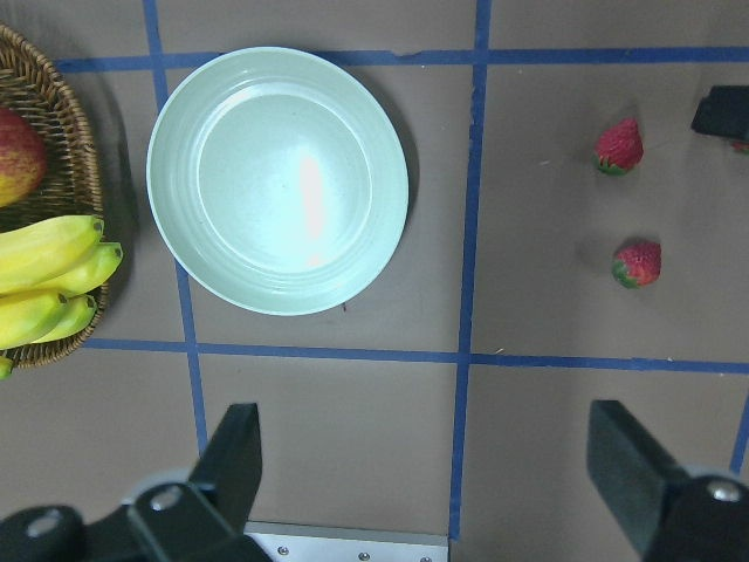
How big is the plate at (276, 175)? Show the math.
Real size ≈ 19.5 cm
Edge pixels: (277, 48), (277, 314)
Size in the image = 314 - 48 = 266 px
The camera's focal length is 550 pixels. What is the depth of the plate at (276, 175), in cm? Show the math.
Depth = focal length · real size / size in the image = 550 · 19.5 / 266 = 40.3 cm
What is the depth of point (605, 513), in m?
0.499
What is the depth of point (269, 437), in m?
0.505
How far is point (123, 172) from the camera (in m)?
0.434
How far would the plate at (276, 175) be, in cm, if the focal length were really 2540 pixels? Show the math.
Depth = focal length · real size / size in the image = 2540 · 19.5 / 266 = 186.2 cm
